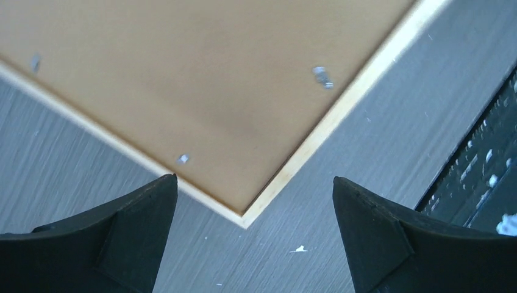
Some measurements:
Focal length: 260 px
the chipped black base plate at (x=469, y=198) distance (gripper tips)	34 centimeters
